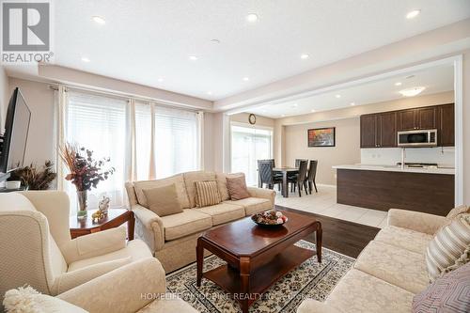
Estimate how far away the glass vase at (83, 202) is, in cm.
218.4
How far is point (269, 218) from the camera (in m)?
2.086
